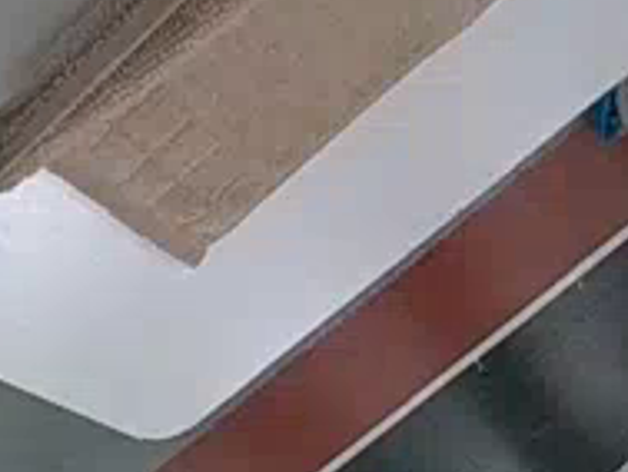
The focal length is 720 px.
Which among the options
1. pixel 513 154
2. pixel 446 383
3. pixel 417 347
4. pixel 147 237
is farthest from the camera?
pixel 446 383

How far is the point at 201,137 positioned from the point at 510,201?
2.11m

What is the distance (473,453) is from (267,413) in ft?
6.01

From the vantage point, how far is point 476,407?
3.51 m

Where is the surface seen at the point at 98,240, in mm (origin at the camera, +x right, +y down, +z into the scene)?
(-123, 3, 398)

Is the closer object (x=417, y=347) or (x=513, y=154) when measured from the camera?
(x=513, y=154)

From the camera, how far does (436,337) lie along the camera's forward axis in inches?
109.35

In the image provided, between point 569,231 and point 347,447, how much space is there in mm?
1214

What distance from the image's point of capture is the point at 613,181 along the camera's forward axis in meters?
2.67

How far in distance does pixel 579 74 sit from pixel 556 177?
1973 millimetres

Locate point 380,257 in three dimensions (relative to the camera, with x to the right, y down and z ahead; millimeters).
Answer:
(49, 16, 566)

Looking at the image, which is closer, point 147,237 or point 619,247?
point 147,237

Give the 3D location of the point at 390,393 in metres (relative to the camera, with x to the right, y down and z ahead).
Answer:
(0.283, 0.606, 2.906)

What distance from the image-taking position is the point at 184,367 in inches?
20.61

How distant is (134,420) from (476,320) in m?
2.44

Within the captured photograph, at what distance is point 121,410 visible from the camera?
51.8 centimetres

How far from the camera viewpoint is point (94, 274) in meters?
0.41

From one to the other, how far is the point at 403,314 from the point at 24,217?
2.22 m

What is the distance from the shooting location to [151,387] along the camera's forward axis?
0.52m

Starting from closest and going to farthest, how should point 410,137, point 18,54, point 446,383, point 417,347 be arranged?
1. point 18,54
2. point 410,137
3. point 417,347
4. point 446,383

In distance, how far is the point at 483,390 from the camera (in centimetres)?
342.7

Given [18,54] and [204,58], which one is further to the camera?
[204,58]

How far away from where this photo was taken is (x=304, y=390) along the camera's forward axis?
8.252 feet
